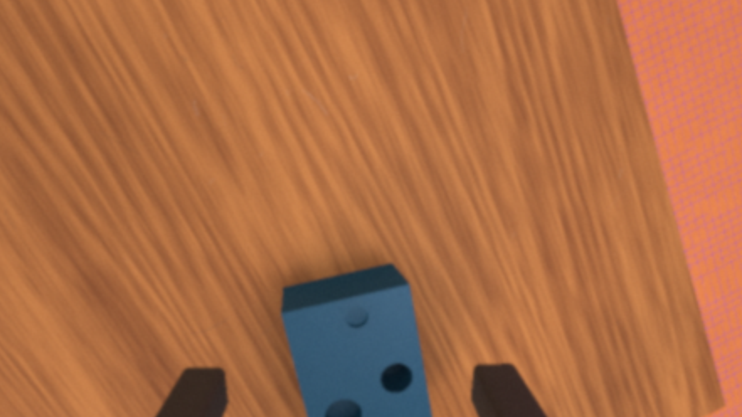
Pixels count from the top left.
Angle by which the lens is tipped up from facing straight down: 12°
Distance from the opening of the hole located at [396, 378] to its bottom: 2.5 cm
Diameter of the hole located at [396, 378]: 2.1 cm
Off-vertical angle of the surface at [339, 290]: 0°
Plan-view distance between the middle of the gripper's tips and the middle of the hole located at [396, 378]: 10.2 cm
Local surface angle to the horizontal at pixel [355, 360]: 0°
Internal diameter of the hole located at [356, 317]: 1.4 cm
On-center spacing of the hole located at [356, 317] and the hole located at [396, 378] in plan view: 5.1 cm
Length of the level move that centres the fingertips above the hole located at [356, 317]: 5.1 cm
